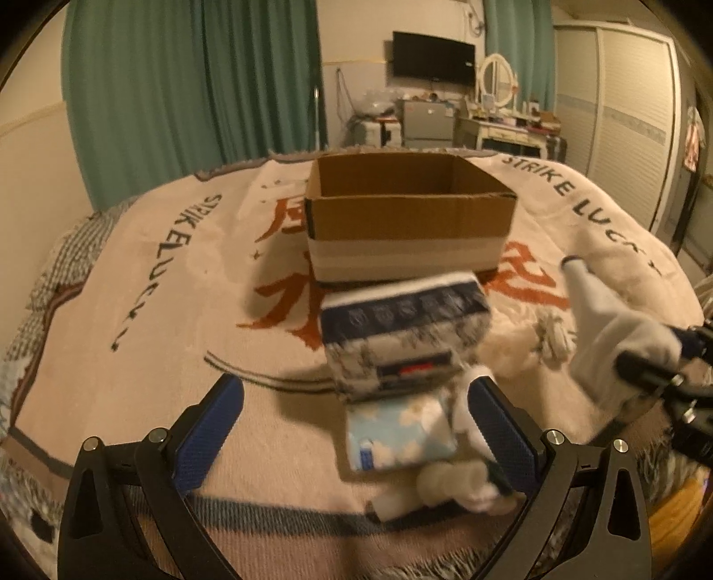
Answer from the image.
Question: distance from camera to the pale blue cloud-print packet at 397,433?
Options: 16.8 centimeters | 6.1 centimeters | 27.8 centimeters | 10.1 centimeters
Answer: 16.8 centimeters

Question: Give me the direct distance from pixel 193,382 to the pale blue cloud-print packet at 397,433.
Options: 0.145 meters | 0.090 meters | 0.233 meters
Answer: 0.145 meters

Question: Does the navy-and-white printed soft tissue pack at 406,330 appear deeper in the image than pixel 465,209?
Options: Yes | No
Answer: No

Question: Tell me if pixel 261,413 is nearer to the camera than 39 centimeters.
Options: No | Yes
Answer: Yes

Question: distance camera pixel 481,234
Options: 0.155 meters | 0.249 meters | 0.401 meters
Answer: 0.249 meters

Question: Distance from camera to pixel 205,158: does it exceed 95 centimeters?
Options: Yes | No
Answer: Yes

